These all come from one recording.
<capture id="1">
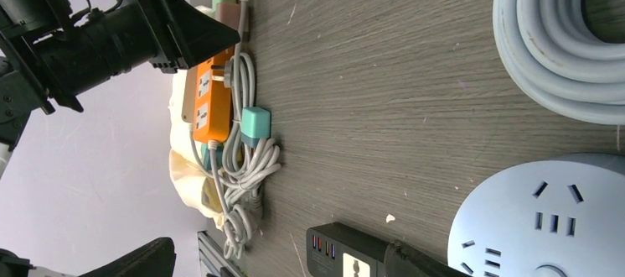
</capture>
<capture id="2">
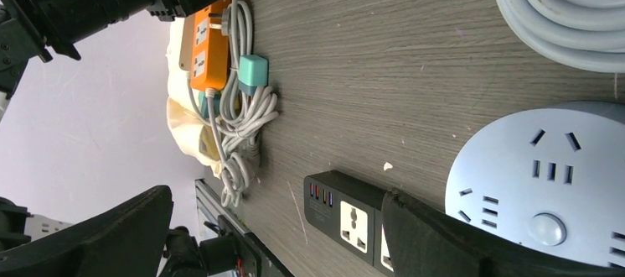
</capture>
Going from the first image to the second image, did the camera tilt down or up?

Down.

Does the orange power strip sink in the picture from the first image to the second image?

No.

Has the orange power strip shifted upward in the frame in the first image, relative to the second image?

No.

